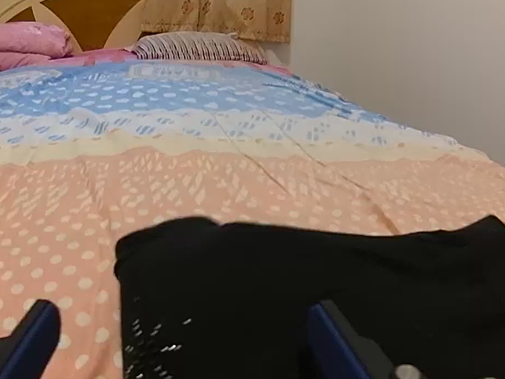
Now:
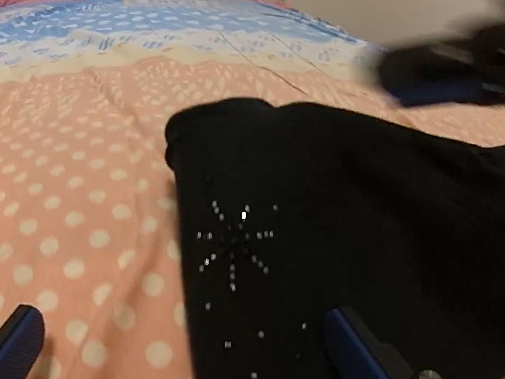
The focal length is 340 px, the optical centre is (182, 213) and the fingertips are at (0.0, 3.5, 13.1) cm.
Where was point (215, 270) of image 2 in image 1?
[131, 378]
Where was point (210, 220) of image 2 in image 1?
[131, 336]
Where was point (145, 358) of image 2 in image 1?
out of view
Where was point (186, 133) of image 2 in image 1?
[125, 257]
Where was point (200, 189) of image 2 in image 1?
[131, 307]
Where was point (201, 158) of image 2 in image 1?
[133, 280]
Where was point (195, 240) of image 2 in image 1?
[126, 352]
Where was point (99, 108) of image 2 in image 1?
[82, 207]
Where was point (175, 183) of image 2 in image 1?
[120, 299]
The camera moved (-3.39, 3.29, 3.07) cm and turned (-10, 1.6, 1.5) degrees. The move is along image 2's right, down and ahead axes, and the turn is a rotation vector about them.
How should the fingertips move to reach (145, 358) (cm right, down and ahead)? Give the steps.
Match in image 1: out of view, so can't triangulate
Depth ≈ 11.9 cm
Right of the camera ≈ -1.4 cm
Down from the camera ≈ 5.5 cm
Offset = (right, down, depth) − fingertips = (-1.4, 5.5, 11.9) − (0.0, 3.5, 13.1) = (-1.4, 2.0, -1.2) cm
Between the fingers? maybe
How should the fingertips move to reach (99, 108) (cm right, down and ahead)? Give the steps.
Match in image 1: (82, 207)
Lens distortion: too large to triangulate
Depth ≈ 27.9 cm
Right of the camera ≈ -7.2 cm
Down from the camera ≈ -9.1 cm
Offset = (right, down, depth) − fingertips = (-7.2, -9.1, 27.9) − (0.0, 3.5, 13.1) = (-7.2, -12.6, 14.8) cm
Between the fingers? no
